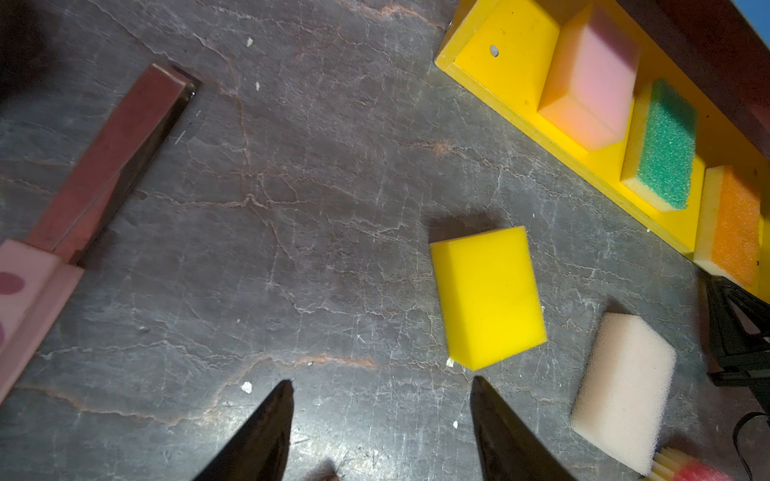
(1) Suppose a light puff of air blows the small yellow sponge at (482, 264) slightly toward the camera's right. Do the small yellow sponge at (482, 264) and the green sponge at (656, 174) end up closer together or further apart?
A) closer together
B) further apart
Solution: A
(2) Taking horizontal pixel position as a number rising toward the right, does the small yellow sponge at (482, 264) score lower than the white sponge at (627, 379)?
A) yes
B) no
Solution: A
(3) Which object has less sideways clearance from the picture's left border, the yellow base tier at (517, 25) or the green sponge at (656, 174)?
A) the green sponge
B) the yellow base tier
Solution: B
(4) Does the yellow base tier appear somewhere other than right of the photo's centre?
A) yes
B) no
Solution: B
